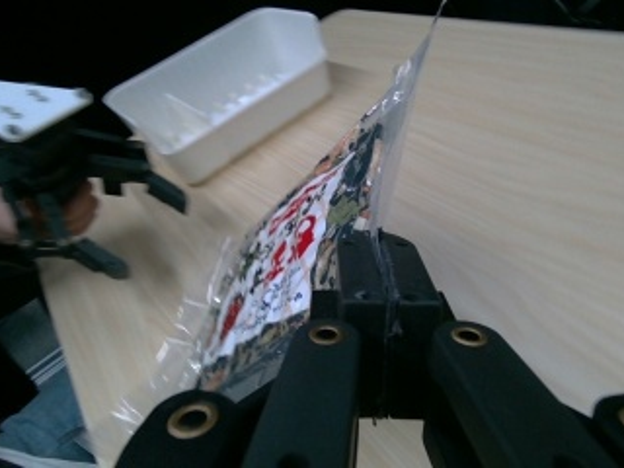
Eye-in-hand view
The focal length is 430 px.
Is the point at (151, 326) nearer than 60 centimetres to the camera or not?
Yes
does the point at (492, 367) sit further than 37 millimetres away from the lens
Yes
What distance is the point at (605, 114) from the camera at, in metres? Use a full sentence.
The estimated depth of the point at (605, 114) from the camera is 0.343 metres.
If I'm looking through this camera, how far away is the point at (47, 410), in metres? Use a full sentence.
The z-distance from the camera to the point at (47, 410) is 0.448 metres.
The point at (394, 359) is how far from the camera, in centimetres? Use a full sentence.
The camera sees the point at (394, 359) at a depth of 7.6 centimetres.
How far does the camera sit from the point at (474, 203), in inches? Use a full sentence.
The point at (474, 203) is at a depth of 12.7 inches.
